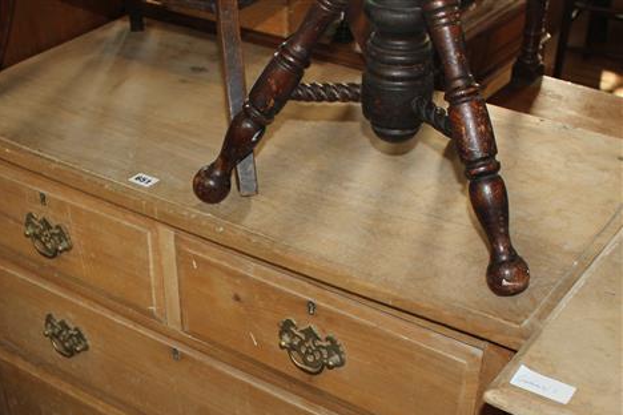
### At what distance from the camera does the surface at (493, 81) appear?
319.8 centimeters

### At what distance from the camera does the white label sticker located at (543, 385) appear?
190.5 centimeters

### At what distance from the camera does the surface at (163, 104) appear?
249.5 centimeters

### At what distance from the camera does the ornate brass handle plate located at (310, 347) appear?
221.0 centimeters

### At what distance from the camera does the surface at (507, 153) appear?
230.3 centimeters

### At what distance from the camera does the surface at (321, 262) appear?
211.8 centimeters

